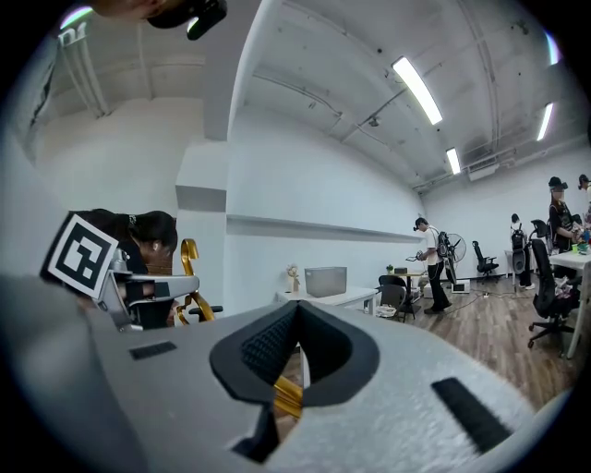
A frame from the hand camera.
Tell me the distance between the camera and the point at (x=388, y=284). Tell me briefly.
Depth: 1.81 m.
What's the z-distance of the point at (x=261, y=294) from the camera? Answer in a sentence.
The camera is 1.30 m from the point at (x=261, y=294).
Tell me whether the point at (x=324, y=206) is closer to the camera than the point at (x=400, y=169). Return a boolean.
True
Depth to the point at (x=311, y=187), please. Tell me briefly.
Looks like 1.66 m.
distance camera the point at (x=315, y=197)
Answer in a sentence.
I'd estimate 1.65 m.
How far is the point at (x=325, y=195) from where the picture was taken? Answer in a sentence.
That's 1.74 m.
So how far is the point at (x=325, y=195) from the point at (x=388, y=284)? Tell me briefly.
Looks like 1.61 m.
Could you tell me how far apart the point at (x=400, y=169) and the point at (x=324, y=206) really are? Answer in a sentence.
I get 2.84 m.
